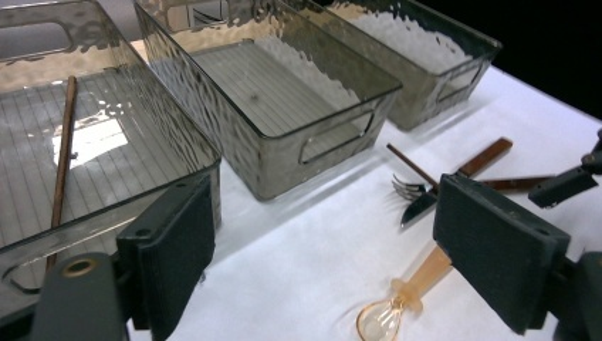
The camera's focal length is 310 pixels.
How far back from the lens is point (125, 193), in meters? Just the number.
0.249
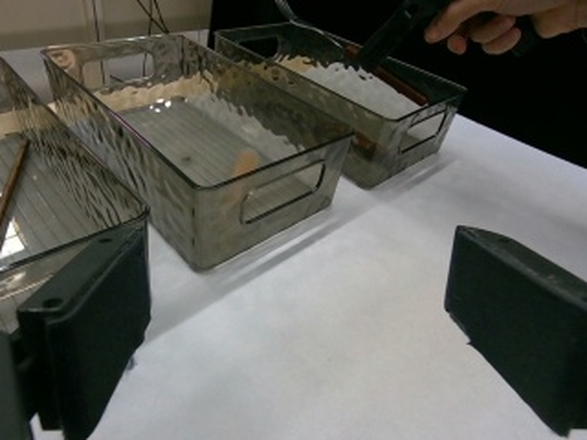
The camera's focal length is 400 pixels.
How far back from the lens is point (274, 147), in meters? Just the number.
0.399
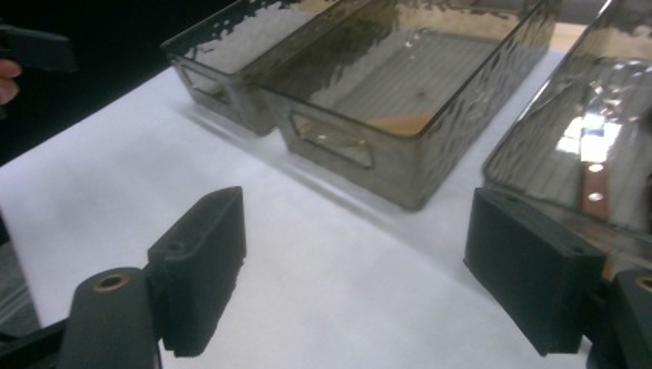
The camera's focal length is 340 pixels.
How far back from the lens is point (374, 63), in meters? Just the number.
0.382
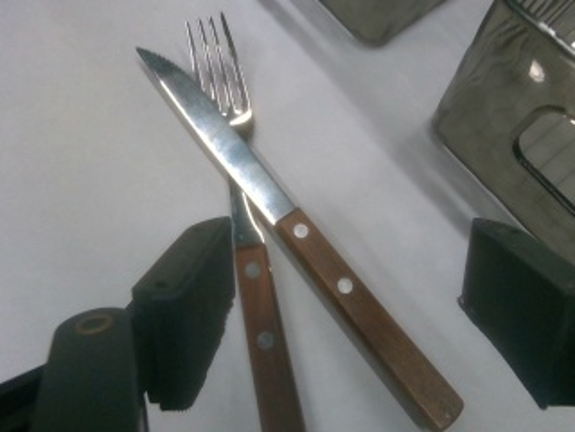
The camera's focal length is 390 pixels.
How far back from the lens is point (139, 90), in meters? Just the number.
0.189
